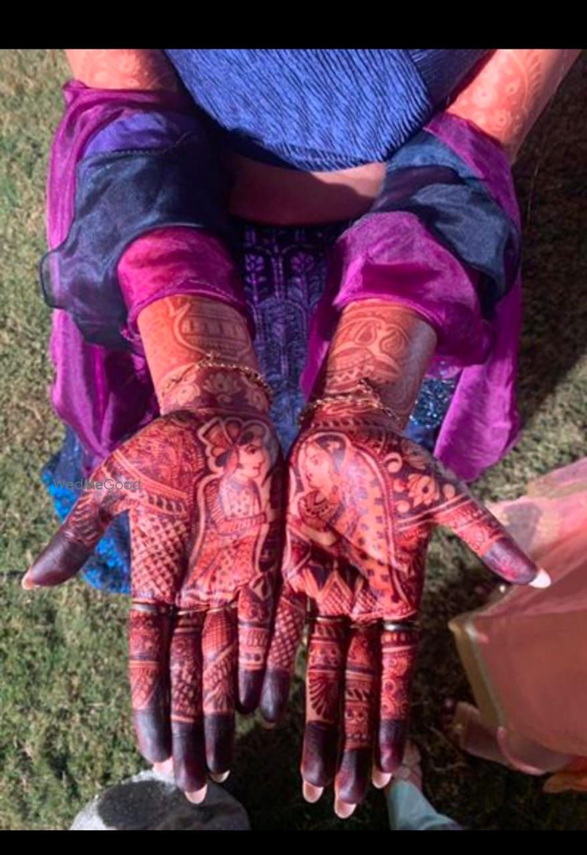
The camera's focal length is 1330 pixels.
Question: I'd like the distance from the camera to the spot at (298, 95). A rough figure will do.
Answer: 78 centimeters.

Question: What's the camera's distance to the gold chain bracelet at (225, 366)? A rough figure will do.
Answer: 75 centimeters.

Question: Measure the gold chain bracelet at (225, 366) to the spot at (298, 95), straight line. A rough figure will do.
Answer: 17 centimeters.

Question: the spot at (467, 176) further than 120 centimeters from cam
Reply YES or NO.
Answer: NO.

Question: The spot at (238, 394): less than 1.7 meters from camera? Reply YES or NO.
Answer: YES.

